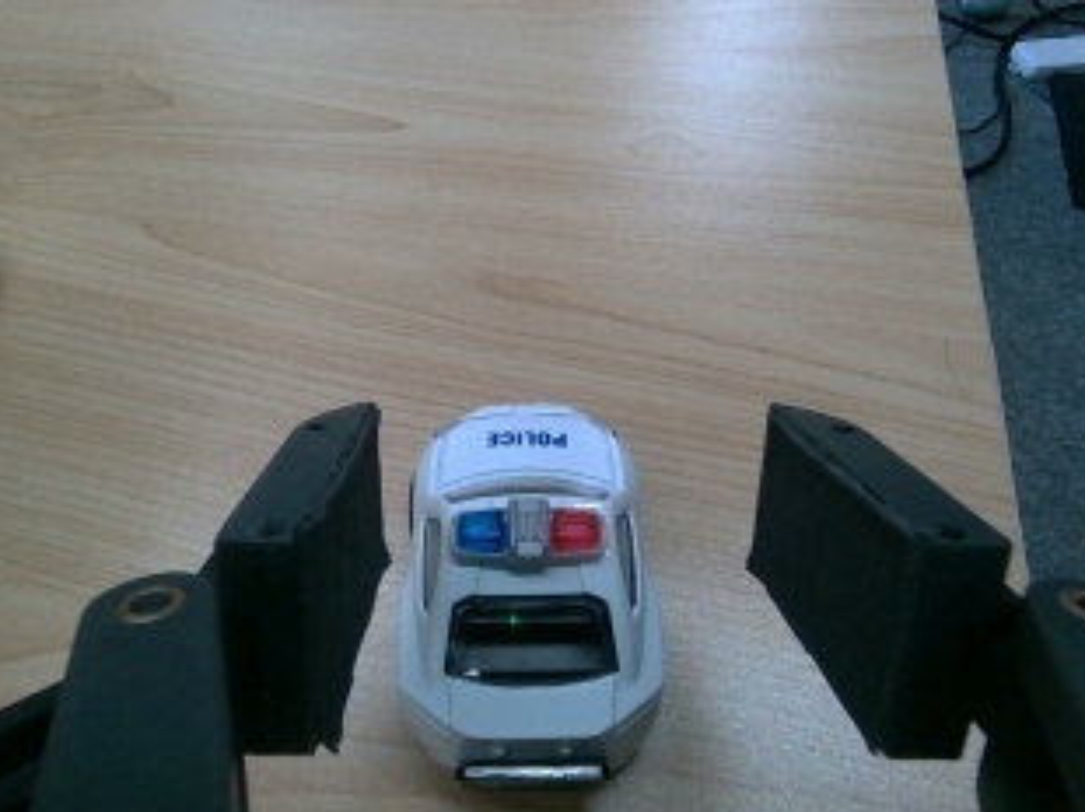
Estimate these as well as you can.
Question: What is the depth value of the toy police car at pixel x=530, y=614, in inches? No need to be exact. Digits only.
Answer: 4

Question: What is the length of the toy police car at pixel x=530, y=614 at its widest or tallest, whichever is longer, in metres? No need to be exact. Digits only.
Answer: 0.06

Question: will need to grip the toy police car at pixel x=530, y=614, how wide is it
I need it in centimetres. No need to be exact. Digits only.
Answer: 4

